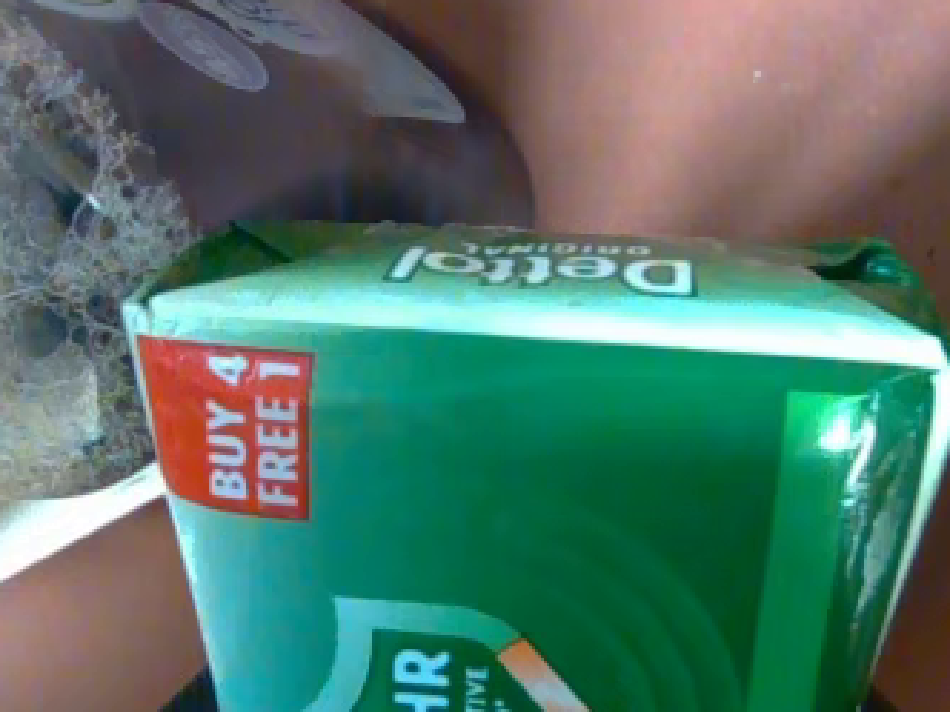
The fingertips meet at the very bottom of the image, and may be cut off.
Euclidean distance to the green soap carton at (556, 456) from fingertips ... 47 mm
